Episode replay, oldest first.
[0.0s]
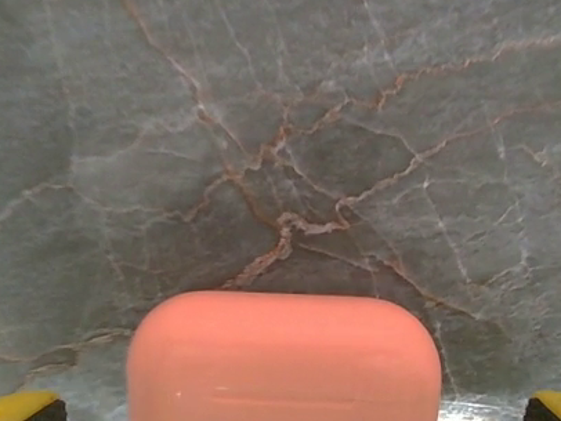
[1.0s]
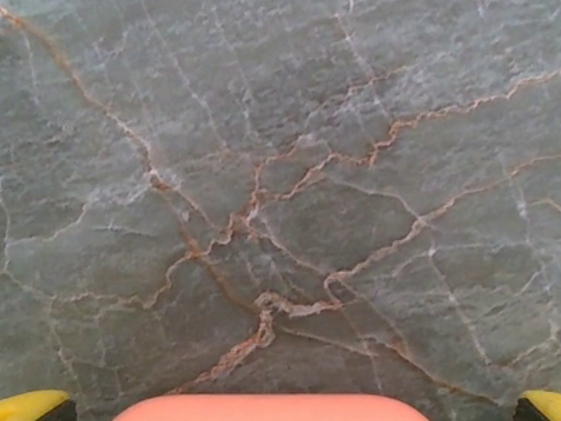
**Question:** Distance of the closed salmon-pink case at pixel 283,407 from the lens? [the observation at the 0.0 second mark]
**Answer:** 0.099 metres.

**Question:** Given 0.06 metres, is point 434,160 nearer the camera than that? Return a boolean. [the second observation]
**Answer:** False

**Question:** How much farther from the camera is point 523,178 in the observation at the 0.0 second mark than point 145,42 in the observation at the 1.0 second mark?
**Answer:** 0.021 metres.

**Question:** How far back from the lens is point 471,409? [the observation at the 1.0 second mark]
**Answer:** 0.095 metres.

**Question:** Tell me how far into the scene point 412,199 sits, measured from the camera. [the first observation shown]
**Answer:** 0.110 metres.

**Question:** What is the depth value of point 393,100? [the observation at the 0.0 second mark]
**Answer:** 0.108 metres.

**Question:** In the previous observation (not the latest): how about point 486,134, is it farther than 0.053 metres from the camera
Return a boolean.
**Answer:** True

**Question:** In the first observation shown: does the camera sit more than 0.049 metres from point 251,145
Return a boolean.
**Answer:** True

